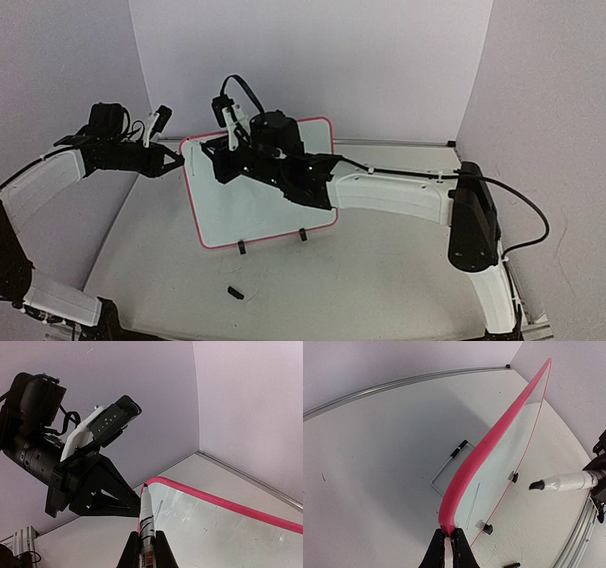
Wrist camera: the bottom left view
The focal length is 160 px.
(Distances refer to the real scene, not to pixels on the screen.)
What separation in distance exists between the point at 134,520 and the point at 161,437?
300 mm

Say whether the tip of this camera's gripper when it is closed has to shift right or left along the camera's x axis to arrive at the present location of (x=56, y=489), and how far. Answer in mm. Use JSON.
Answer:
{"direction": "left", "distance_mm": 92}

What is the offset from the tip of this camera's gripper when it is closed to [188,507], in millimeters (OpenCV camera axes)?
(37, -1, 55)

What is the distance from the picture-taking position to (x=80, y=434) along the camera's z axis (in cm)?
15.5

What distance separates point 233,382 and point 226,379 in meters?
0.03

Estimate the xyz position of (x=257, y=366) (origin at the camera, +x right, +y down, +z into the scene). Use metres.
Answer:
(0.314, -0.255, 0.349)

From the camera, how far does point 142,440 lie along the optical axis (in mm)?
538

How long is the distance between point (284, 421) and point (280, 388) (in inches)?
3.65

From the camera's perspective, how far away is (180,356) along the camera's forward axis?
49.4cm

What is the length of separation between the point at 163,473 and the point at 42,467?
48.2 cm

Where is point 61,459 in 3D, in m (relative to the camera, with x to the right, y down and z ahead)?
(-0.092, 0.004, 0.157)

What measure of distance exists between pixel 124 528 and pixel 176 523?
0.31 m

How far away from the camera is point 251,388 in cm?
39.8

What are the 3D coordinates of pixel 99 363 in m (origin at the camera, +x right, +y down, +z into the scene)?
(-0.128, -0.242, 0.373)

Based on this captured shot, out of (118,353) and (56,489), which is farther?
(118,353)

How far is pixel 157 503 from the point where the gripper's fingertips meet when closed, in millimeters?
81

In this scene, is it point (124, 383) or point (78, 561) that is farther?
point (124, 383)

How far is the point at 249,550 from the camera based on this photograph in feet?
0.35

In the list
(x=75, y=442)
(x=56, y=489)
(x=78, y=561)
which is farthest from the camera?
(x=78, y=561)

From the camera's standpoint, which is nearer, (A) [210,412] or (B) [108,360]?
(B) [108,360]

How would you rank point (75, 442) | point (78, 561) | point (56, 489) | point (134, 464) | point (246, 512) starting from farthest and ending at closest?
point (134, 464), point (78, 561), point (75, 442), point (56, 489), point (246, 512)

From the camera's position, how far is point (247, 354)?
35.3cm

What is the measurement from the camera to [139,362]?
429 mm

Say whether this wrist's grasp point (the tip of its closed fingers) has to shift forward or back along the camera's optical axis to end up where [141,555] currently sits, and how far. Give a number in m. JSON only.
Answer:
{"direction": "back", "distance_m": 0.019}

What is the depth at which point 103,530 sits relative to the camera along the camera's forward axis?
42.6cm

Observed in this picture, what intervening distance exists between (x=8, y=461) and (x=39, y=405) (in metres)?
0.31

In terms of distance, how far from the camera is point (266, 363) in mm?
321
